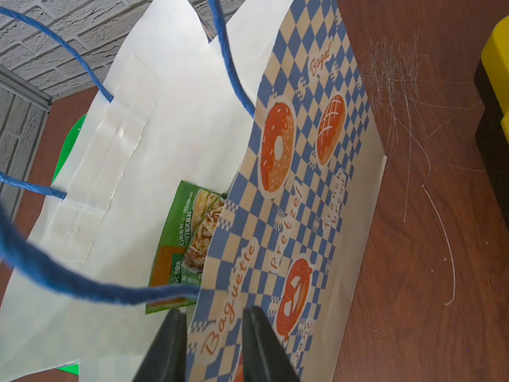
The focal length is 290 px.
the bag seen at (174, 131) along-axis offset from the fingertips - 18.5 centimeters
lateral correction for the bag seen at (174, 131) - left
